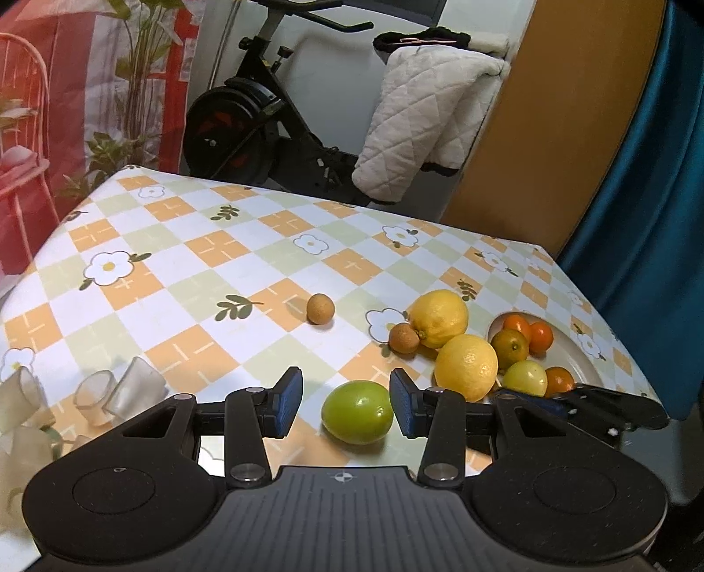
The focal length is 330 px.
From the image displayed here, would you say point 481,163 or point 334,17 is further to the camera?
point 334,17

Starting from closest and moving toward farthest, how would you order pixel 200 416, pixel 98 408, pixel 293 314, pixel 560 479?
pixel 560 479 → pixel 200 416 → pixel 98 408 → pixel 293 314

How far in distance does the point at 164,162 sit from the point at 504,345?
105.8 cm

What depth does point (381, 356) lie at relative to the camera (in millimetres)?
295

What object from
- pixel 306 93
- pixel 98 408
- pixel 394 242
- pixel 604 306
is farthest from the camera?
pixel 306 93

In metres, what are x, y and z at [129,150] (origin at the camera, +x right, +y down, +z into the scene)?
(-0.612, -0.420, 0.719)

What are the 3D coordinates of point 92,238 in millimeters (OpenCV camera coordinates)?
(-286, -68, 289)

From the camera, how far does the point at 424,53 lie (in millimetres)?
707

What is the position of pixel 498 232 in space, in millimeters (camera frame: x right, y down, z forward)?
(375, -162, 732)

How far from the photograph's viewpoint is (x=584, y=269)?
2.154ft

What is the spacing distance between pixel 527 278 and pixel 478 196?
0.893 feet

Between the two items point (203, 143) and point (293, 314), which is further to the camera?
point (203, 143)

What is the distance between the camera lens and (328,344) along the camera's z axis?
28.7 cm

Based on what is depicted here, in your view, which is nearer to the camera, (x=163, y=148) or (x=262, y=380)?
(x=262, y=380)

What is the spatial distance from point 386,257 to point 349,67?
1.11 m

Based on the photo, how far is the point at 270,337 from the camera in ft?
0.90

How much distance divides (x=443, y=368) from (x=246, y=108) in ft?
3.73

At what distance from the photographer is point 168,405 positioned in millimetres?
87

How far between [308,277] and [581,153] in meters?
0.68

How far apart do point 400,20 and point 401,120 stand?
623mm

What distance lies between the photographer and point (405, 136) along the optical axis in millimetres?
771

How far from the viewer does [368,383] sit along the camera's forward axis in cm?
21.7

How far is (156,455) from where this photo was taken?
0.06m
